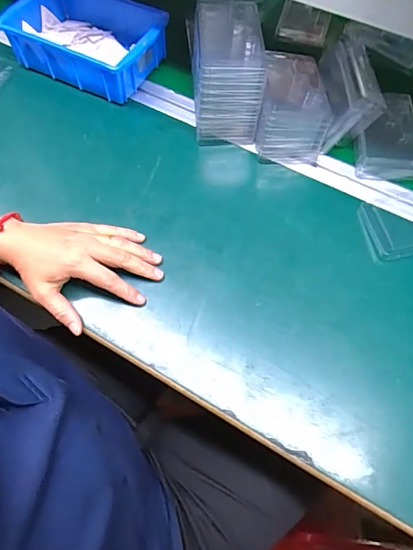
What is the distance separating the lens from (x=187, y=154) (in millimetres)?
517

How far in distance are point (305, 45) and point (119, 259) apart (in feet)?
1.430

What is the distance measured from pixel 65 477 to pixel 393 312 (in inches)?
13.69

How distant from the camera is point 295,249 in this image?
0.465m

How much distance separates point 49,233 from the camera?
0.433 m

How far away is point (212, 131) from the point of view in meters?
0.506

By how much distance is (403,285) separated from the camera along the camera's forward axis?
1.448 feet

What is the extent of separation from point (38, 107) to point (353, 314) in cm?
50.0

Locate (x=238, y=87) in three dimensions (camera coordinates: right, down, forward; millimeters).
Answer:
(36, -208, 444)

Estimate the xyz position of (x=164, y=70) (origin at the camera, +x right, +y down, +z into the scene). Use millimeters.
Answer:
(-62, -299, 581)

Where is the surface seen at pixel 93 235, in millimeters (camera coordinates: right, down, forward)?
(-124, -44, 441)

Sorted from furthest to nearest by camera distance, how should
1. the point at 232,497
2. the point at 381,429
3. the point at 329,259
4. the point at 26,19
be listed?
1. the point at 26,19
2. the point at 232,497
3. the point at 329,259
4. the point at 381,429

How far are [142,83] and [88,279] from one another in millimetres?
322

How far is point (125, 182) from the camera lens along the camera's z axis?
1.662 feet

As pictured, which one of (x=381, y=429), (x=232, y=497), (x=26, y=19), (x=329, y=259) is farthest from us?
(x=26, y=19)

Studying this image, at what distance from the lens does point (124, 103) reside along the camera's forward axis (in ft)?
1.805

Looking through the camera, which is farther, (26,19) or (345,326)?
(26,19)

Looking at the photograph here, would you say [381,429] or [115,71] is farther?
[115,71]

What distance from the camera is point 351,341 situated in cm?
42.4

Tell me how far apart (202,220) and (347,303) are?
18.7cm

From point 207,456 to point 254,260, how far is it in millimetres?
256

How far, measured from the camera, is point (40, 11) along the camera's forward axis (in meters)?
0.572

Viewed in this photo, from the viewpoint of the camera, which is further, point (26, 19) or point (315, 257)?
point (26, 19)
